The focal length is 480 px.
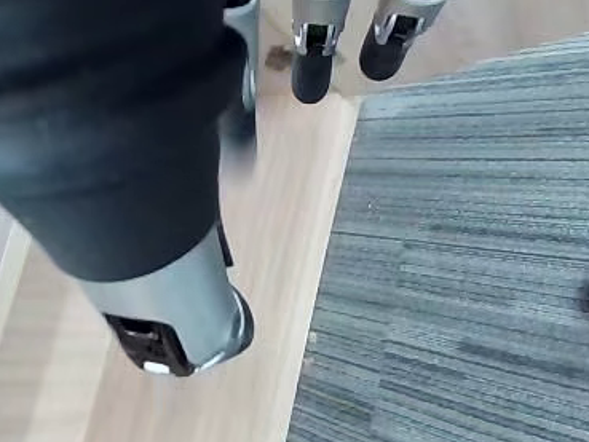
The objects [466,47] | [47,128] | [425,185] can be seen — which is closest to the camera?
[47,128]

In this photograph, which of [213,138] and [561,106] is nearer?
[213,138]

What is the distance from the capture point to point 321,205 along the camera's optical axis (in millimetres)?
708

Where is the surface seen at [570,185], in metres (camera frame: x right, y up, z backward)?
(0.312, 0.042, -0.591)

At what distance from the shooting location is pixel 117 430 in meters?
0.76

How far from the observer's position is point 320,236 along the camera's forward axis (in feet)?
2.33

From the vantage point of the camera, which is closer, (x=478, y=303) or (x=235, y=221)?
(x=478, y=303)

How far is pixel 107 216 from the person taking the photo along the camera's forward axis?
5.9 centimetres

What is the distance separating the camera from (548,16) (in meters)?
0.51

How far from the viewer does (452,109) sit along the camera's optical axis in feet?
2.25

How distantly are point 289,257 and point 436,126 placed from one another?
0.895 ft

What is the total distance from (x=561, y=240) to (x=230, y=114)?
0.55 metres

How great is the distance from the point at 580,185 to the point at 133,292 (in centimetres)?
62.0

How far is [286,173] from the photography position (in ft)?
2.38

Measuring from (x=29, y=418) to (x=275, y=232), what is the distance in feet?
1.40

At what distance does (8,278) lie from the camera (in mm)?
346

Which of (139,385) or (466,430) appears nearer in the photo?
(466,430)

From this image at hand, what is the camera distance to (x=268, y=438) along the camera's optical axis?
25.58 inches

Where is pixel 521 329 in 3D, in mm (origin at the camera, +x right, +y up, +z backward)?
(251, -120, -579)

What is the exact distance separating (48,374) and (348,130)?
562mm

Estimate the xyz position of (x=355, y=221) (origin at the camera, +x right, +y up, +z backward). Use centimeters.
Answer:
(8.5, 0.2, -71.6)

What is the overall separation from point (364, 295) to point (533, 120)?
1.004 ft

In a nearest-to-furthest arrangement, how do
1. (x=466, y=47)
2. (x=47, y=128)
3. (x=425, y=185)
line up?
(x=47, y=128)
(x=466, y=47)
(x=425, y=185)
